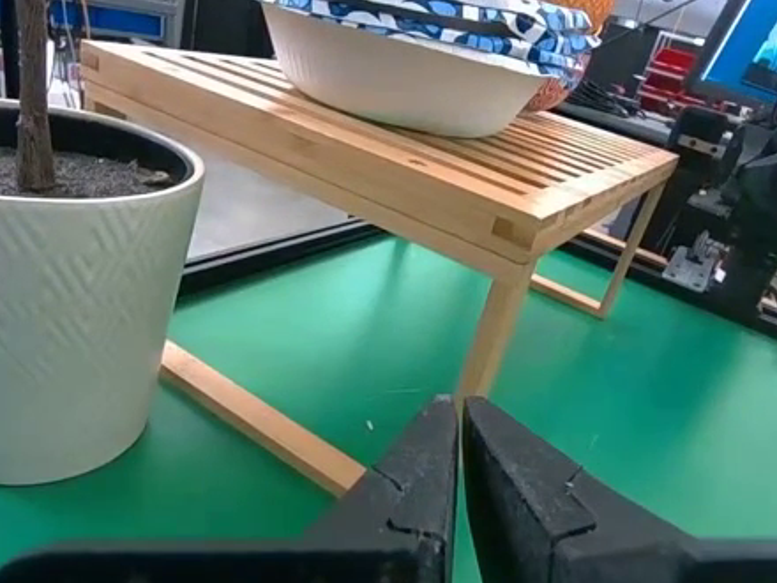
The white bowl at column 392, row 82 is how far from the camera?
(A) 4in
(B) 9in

B

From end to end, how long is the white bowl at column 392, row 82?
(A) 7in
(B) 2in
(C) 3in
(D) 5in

D

